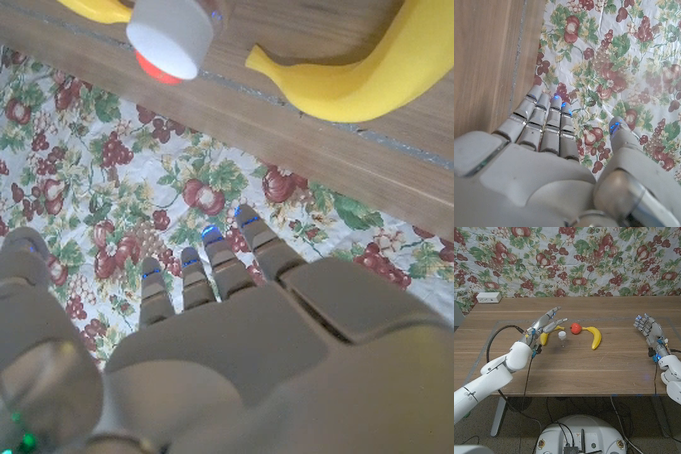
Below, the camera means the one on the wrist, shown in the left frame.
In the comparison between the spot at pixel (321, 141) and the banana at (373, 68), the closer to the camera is the banana at (373, 68).
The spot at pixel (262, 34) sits nine inches from the camera.
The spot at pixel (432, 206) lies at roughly sixteen inches from the camera.
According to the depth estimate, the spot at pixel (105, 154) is twenty-five inches from the camera.
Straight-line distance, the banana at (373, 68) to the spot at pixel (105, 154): twenty-four inches.
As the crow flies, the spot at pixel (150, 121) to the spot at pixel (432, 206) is twenty-one inches.
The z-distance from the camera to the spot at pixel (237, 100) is fourteen inches.
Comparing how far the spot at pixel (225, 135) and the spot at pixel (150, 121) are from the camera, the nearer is the spot at pixel (225, 135).
